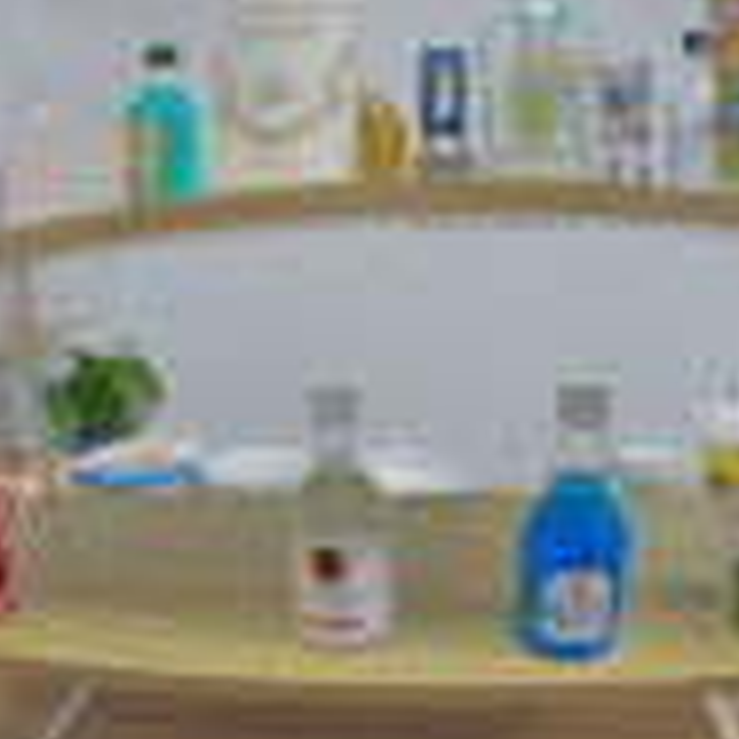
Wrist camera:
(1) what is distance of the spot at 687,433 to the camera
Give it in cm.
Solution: 203.2 centimetres
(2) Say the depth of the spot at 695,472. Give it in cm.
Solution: 65.0 centimetres
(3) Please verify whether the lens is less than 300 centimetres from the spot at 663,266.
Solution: Yes
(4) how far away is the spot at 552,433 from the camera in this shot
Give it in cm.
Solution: 209.3 centimetres
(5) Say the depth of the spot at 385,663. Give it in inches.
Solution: 9.5 inches
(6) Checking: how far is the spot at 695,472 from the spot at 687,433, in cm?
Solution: 153.7 centimetres
